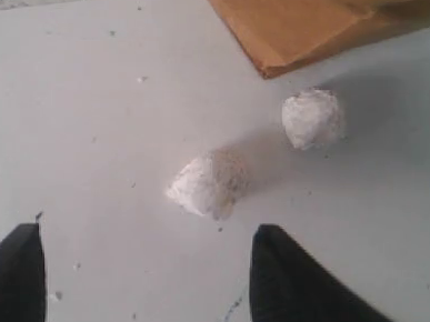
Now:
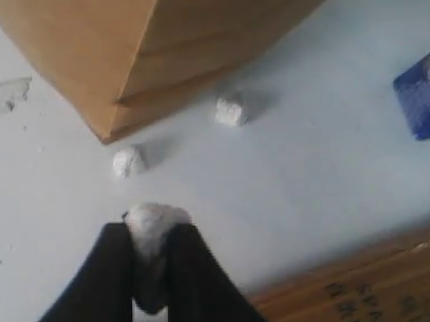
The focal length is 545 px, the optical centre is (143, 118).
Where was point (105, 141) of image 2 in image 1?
[267, 72]
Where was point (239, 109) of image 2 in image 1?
out of view
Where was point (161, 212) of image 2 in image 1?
moved
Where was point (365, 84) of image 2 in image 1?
out of view
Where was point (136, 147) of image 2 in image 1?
[325, 85]
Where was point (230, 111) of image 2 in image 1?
out of view
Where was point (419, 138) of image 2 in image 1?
out of view
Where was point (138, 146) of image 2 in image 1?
[329, 83]
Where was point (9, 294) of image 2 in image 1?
out of view
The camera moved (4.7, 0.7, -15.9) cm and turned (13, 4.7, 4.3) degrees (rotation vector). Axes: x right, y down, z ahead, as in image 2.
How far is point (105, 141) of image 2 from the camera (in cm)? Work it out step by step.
In image 1: (267, 72)
Lens distortion: small
Without the rotation = (267, 72) rotated by (-13, -4.7, -4.3) degrees = (222, 189)
Shift in x = 222 - 105 = 117 px
Pixels from centre = 222 - 143 = 79 px
Depth = (focal length * move right - pixels from centre * move ahead) / shift = (545 * 4.7 - 79 * (-15.9)) / 117 = (2561.5 - (-1256.1)) / 117 = 3817.6 / 117 = 32.6 cm
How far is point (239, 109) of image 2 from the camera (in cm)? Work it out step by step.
In image 1: out of view, so can't triangulate
Depth by eye ≈ 33.3 cm
